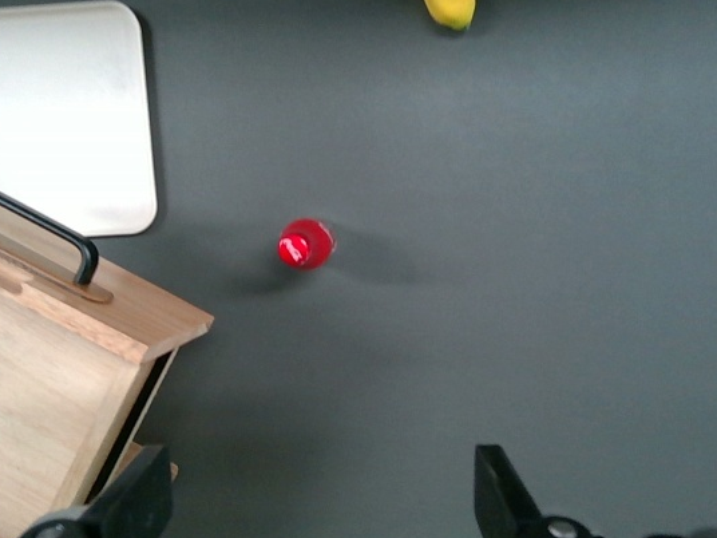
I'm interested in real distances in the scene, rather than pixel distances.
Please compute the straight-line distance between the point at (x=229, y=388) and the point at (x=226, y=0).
Around 18.5 in.
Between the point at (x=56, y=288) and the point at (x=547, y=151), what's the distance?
Around 21.0 in.
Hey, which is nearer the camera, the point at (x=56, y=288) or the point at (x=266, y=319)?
The point at (x=56, y=288).
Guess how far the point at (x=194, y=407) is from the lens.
Around 25.6 in.
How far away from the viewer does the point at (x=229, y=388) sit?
Around 25.5 in.
